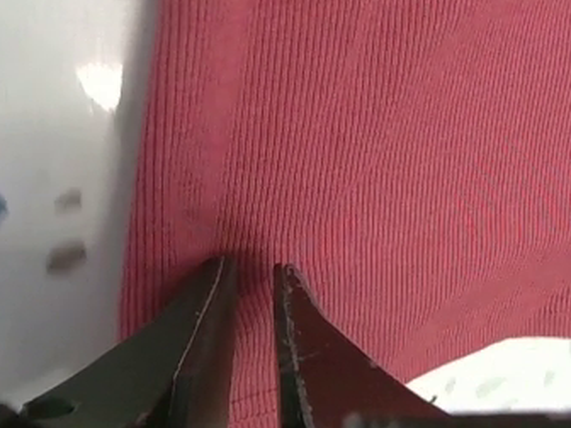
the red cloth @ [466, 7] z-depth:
15.9 centimeters.
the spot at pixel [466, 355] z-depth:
22.5 centimeters.
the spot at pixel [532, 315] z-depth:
23.5 centimeters.
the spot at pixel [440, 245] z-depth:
19.2 centimeters.
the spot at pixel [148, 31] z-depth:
12.2 centimeters.
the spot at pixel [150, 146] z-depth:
13.1 centimeters.
